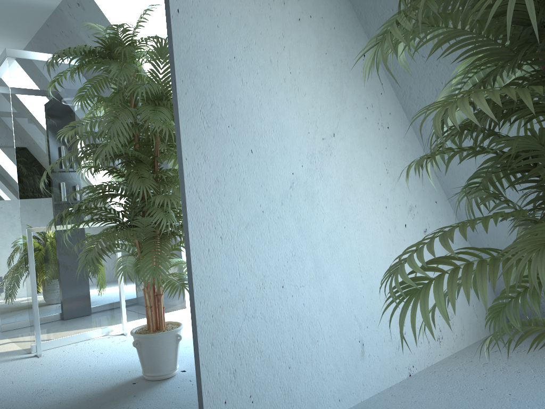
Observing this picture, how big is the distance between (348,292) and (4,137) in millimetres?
1408

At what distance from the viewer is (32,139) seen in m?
1.26

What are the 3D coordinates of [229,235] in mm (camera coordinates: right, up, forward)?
(-150, -106, 1637)

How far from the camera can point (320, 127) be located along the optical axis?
6.44ft

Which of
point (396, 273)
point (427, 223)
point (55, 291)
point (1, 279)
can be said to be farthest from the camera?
point (427, 223)

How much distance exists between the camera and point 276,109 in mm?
1814

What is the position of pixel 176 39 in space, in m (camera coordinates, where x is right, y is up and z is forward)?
(-0.31, 0.54, 1.55)

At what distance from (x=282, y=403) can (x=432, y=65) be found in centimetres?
156

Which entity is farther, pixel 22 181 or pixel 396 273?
pixel 22 181

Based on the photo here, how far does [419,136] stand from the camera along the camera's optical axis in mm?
2414

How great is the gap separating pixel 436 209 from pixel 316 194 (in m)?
0.91

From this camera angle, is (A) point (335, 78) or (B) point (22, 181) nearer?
(B) point (22, 181)

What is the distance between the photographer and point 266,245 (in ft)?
5.72

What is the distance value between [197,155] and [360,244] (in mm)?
887

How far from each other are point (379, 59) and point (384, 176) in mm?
978

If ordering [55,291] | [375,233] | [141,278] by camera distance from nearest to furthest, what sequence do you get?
[55,291] < [141,278] < [375,233]

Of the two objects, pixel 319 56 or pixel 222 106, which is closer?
pixel 222 106

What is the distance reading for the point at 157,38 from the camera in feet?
4.99

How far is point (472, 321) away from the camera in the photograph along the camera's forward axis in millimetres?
2684

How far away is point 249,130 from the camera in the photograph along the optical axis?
5.65 feet

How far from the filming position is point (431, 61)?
2102 mm

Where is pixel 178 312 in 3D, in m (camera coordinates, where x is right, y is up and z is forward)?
(-0.30, -0.35, 1.51)

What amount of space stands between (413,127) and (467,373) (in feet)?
4.01
